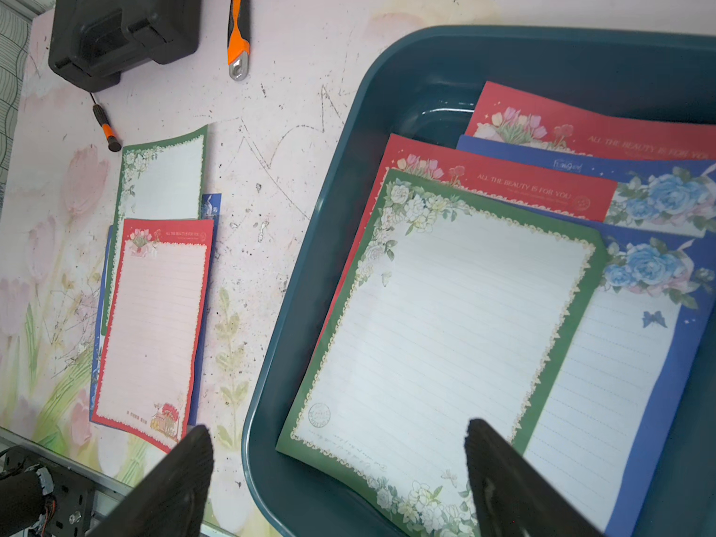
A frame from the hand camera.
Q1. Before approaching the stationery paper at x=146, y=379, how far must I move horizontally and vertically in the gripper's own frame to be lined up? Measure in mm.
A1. left: 232, down: 204

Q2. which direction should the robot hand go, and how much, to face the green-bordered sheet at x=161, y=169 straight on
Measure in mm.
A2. left: 232, up: 2

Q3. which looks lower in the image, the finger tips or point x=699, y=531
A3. point x=699, y=531

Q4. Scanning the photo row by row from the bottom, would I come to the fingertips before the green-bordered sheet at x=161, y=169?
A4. yes

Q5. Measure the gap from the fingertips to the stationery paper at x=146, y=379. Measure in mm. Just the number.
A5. 379

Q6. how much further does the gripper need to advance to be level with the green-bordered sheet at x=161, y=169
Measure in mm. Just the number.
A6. 359

